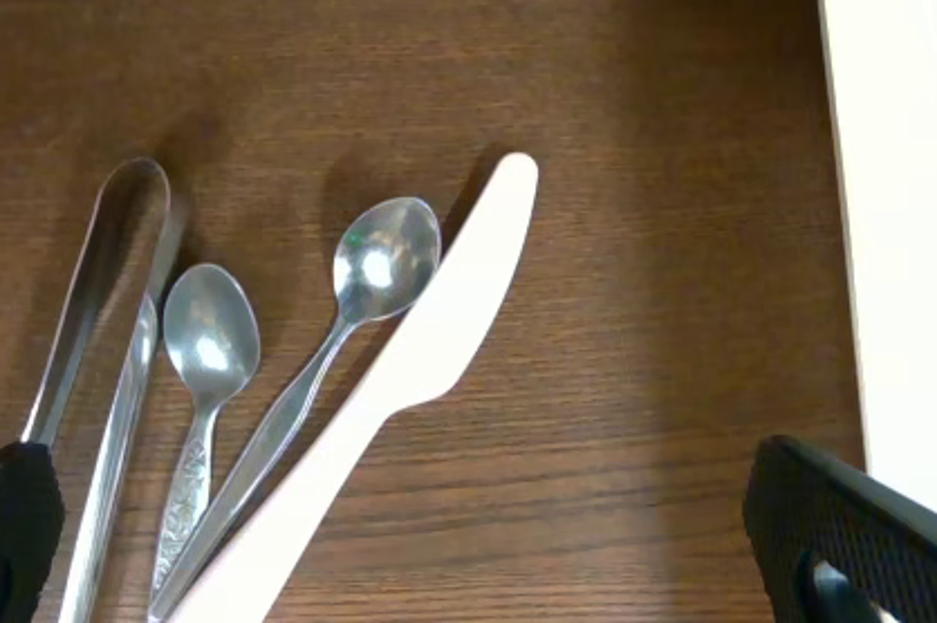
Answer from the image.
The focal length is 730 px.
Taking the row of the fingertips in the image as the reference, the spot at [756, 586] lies below it.
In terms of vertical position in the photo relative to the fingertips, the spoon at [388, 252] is further up.
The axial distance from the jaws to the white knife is 10cm.
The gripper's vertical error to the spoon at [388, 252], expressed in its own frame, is 2cm down.
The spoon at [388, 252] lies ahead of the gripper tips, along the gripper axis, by 10cm.
